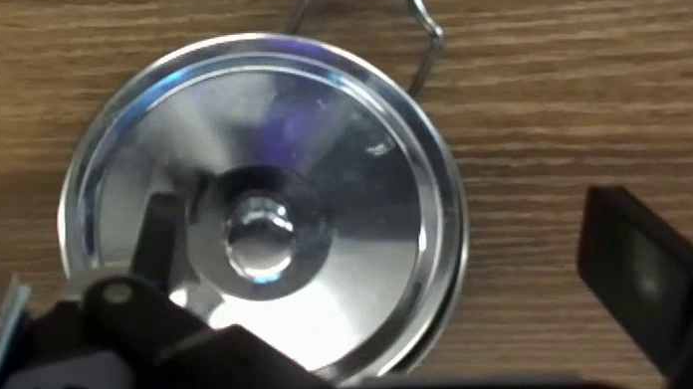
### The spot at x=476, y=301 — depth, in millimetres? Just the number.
226

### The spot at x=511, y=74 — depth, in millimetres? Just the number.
211

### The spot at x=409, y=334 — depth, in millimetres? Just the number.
192

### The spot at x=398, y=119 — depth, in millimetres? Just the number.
179

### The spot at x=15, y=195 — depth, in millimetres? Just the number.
205

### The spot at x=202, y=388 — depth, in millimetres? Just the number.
88

